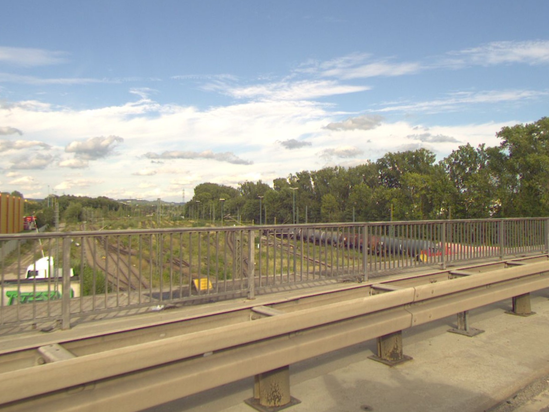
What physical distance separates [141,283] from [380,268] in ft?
184

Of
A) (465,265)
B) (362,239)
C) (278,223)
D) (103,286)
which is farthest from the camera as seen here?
(103,286)

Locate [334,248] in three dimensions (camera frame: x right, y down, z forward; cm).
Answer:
(98, 66, 750)

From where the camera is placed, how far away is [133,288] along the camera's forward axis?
2233 inches

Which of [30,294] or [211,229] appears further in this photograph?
[30,294]

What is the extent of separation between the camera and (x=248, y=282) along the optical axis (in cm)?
6256

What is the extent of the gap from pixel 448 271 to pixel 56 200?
110 feet

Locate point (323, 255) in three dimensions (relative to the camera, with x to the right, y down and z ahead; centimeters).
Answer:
(77, 75, 732)

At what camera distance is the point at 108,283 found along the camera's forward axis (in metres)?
59.9

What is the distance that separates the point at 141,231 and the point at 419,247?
5.82 meters

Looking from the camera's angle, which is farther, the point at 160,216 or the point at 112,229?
the point at 160,216

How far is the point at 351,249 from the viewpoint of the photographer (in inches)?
304

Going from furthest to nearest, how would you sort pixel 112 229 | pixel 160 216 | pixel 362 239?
1. pixel 160 216
2. pixel 362 239
3. pixel 112 229

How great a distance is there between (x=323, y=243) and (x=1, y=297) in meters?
40.0

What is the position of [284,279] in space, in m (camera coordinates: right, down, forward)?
(1.33, 9.30, 61.06)

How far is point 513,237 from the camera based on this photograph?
448 inches

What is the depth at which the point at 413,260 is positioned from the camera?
1090cm

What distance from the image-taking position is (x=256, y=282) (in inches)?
2470

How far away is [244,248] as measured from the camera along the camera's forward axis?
6.35m

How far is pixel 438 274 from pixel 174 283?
175 feet

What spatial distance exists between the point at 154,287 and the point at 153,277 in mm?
7326

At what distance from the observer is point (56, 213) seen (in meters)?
35.7

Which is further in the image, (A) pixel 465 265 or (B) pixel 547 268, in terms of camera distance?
(A) pixel 465 265
